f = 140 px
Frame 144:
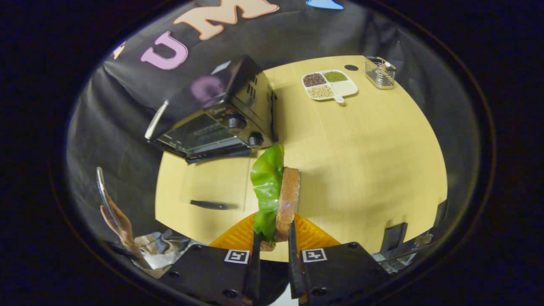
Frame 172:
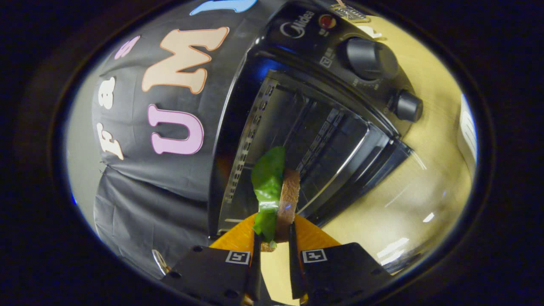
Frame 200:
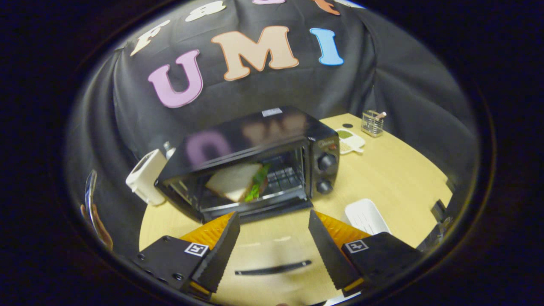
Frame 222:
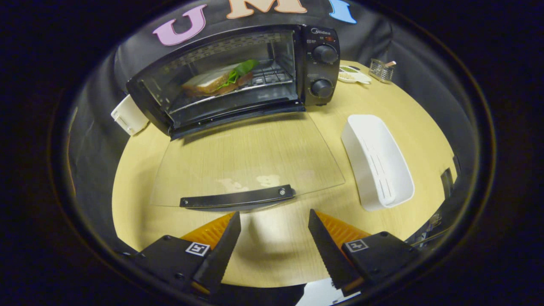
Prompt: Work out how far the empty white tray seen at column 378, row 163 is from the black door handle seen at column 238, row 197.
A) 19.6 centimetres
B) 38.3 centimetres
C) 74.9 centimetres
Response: A) 19.6 centimetres

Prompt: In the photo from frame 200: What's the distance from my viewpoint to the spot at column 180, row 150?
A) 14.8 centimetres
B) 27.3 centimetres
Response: B) 27.3 centimetres

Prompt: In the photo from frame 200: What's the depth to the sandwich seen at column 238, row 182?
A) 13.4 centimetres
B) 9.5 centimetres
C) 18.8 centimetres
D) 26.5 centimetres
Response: D) 26.5 centimetres

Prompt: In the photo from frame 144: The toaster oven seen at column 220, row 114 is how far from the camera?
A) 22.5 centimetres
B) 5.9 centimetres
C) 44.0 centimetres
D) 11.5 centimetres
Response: A) 22.5 centimetres

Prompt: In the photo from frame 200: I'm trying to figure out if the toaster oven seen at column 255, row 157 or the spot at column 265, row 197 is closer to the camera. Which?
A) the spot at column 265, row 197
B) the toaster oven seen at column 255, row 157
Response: B) the toaster oven seen at column 255, row 157

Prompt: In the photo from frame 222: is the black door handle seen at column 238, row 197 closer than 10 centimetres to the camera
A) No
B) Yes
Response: A) No

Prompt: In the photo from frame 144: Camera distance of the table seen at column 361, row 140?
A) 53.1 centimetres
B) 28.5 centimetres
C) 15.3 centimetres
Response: B) 28.5 centimetres

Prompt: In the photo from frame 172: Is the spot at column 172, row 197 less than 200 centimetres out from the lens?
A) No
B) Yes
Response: B) Yes

